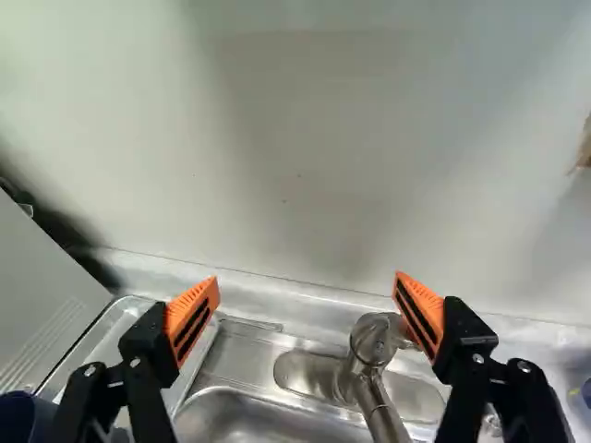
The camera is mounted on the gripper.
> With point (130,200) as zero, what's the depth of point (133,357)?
-0.230 m
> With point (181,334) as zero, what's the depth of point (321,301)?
0.234 m
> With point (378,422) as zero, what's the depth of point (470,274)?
0.095 m
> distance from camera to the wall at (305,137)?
0.212 m
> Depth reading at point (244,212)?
0.297 m
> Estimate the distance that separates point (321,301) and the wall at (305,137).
0.257 m
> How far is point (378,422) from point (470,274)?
0.211 m
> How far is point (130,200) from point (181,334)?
0.297 m
